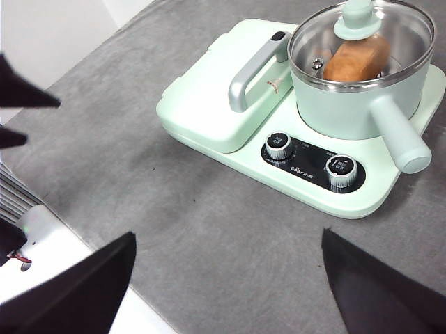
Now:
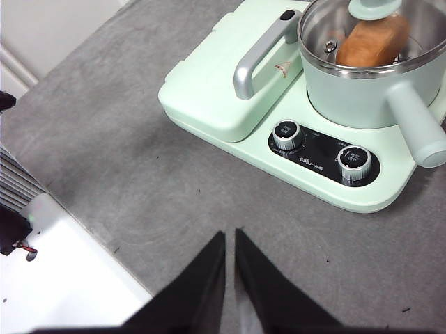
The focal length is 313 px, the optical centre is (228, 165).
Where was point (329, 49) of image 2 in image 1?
[316, 66]
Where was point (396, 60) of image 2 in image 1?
[378, 77]
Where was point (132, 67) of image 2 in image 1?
[130, 84]
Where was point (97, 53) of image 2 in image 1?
[96, 71]
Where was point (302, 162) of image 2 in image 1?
[293, 171]
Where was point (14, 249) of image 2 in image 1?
[9, 259]
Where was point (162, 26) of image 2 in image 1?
[159, 46]
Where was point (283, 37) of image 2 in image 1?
[275, 56]
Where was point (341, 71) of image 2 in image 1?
[328, 86]
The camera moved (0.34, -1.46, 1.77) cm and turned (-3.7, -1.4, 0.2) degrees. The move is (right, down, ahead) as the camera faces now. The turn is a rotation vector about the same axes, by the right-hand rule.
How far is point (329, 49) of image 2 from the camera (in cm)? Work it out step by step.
Same point in image 1: (316, 66)
Lens distortion: small
With the camera's turn undone = (316, 66) rotated by (3.7, 1.4, -0.2) degrees = (326, 42)
Disparity in y = 42 − 49 = -7 px, too small to triangulate
Depth by eye ≈ 32.6 cm
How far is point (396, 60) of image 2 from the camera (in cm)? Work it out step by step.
Same point in image 1: (378, 77)
Lens distortion: small
With the camera's turn undone = (378, 77) rotated by (3.7, 1.4, -0.2) degrees = (390, 53)
Disparity in y = 53 − 60 = -7 px, too small to triangulate
Depth by eye ≈ 34.6 cm
